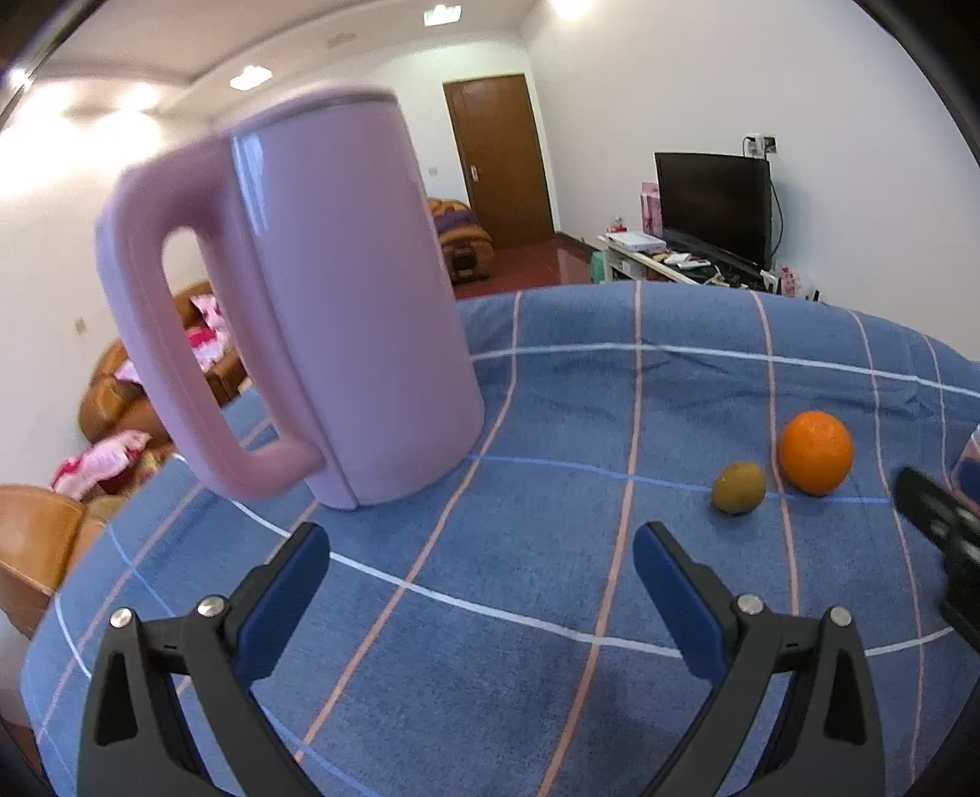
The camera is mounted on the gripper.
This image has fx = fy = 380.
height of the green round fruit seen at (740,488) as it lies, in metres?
About 0.020 m

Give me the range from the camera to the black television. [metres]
About 1.165 m

